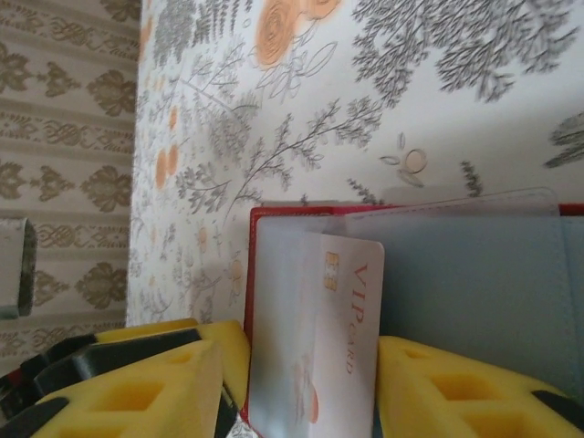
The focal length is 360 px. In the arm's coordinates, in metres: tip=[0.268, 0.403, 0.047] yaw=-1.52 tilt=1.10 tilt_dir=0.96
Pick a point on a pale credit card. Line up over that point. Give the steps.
Pale credit card: pixel (342, 310)
Spot straight below the gripper: (339, 347)
Offset right in the picture ≈ 0.002 m
Offset up in the picture ≈ 0.011 m
Picture right, in the arm's axes = (cos(yaw), sin(yaw)) = (cos(-1.52), sin(-1.52)) = (0.051, -0.999)
Picture up, in the arm's axes = (-sin(yaw), cos(yaw)) = (0.999, 0.051)
Move = offset right · picture right + offset up · picture up = 0.002 · (0.051, -0.999) + 0.011 · (0.999, 0.051) = (0.011, -0.001) m
Goal = tip + move = (0.268, 0.403) + (0.011, -0.001) = (0.279, 0.402) m
Length of the move = √(0.011² + (-0.001)²) = 0.011 m
Lined up to begin with (within 0.02 m)? 0.011 < 0.02, so yes
